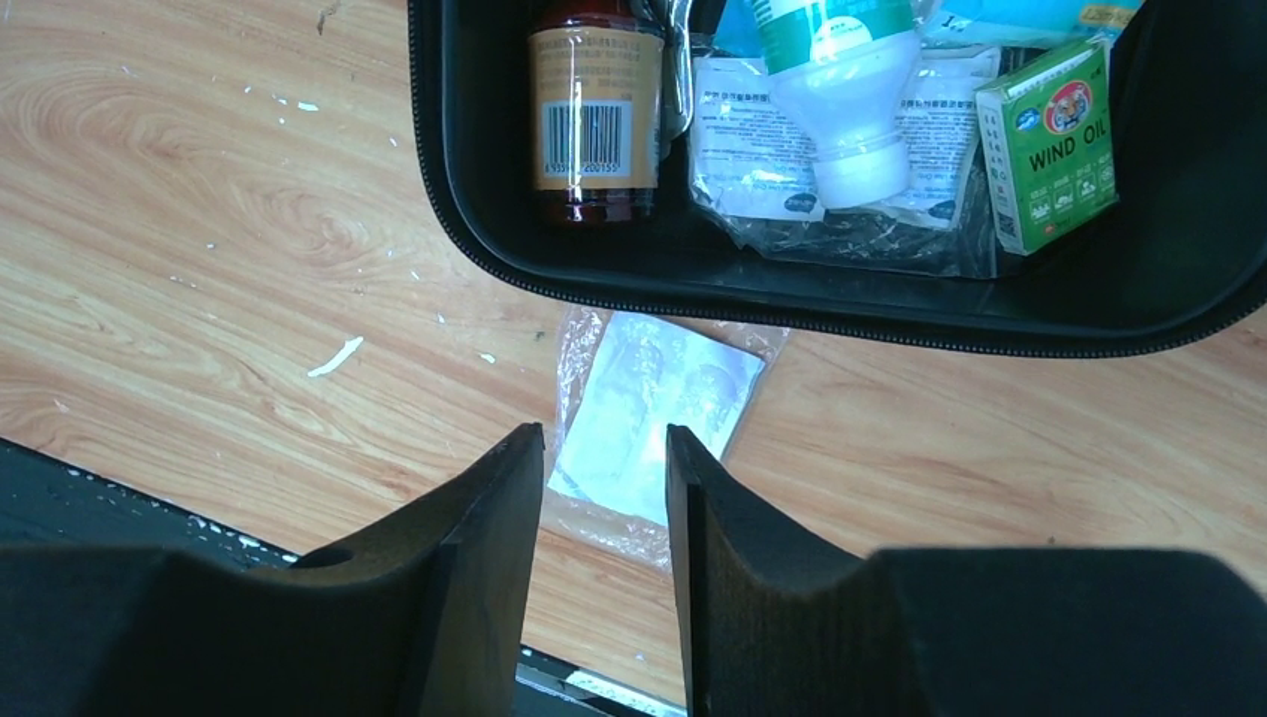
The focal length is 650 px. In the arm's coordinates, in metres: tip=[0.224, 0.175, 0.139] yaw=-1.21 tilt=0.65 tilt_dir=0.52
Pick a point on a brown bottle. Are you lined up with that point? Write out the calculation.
Brown bottle: pixel (595, 45)
Spot straight below the gripper: (648, 338)
Error right in the picture ≈ -0.012 m
Error up in the picture ≈ 0.101 m
Picture right, in the arm's axes = (cos(yaw), sin(yaw)) = (cos(-1.21), sin(-1.21)) = (0.353, -0.936)
Picture up, in the arm's axes = (-sin(yaw), cos(yaw)) = (0.936, 0.353)
Move = error right * picture right + error up * picture up = -0.012 * (0.353, -0.936) + 0.101 * (0.936, 0.353) = (0.090, 0.047) m
New position = tip + move = (0.224, 0.175) + (0.090, 0.047) = (0.314, 0.222) m
Length of the move = sqrt(0.090^2 + 0.047^2) = 0.102 m
Lined up (within 0.02 m)? 0.102 >= 0.02, so no
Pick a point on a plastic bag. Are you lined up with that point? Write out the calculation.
Plastic bag: pixel (653, 372)
Spot straight below the gripper: (648, 338)
Error right in the picture ≈ 0.002 m
Error up in the picture ≈ -0.015 m
Picture right, in the arm's axes = (cos(yaw), sin(yaw)) = (cos(-1.21), sin(-1.21)) = (0.353, -0.936)
Picture up, in the arm's axes = (-sin(yaw), cos(yaw)) = (0.936, 0.353)
Move = error right * picture right + error up * picture up = 0.002 * (0.353, -0.936) + (-0.015) * (0.936, 0.353) = (-0.013, -0.007) m
New position = tip + move = (0.224, 0.175) + (-0.013, -0.007) = (0.211, 0.168) m
Length of the move = sqrt((-0.013)^2 + (-0.007)^2) = 0.015 m
Lined up (within 0.02 m)? 0.015 < 0.02, so yes
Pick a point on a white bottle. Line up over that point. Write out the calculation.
White bottle: pixel (837, 44)
Spot straight below the gripper: (648, 338)
Error right in the picture ≈ 0.057 m
Error up in the picture ≈ 0.097 m
Picture right, in the arm's axes = (cos(yaw), sin(yaw)) = (cos(-1.21), sin(-1.21)) = (0.353, -0.936)
Picture up, in the arm's axes = (-sin(yaw), cos(yaw)) = (0.936, 0.353)
Move = error right * picture right + error up * picture up = 0.057 * (0.353, -0.936) + 0.097 * (0.936, 0.353) = (0.111, -0.019) m
New position = tip + move = (0.224, 0.175) + (0.111, -0.019) = (0.335, 0.156) m
Length of the move = sqrt(0.111^2 + (-0.019)^2) = 0.113 m
Lined up before the move (within 0.02 m)? 0.113 >= 0.02, so no
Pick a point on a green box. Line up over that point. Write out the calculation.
Green box: pixel (1045, 103)
Spot straight below the gripper: (648, 338)
Error right in the picture ≈ 0.122 m
Error up in the picture ≈ 0.083 m
Picture right, in the arm's axes = (cos(yaw), sin(yaw)) = (cos(-1.21), sin(-1.21)) = (0.353, -0.936)
Picture up, in the arm's axes = (-sin(yaw), cos(yaw)) = (0.936, 0.353)
Move = error right * picture right + error up * picture up = 0.122 * (0.353, -0.936) + 0.083 * (0.936, 0.353) = (0.121, -0.085) m
New position = tip + move = (0.224, 0.175) + (0.121, -0.085) = (0.345, 0.090) m
Length of the move = sqrt(0.121^2 + (-0.085)^2) = 0.148 m
Lined up before the move (within 0.02 m)? 0.148 >= 0.02, so no
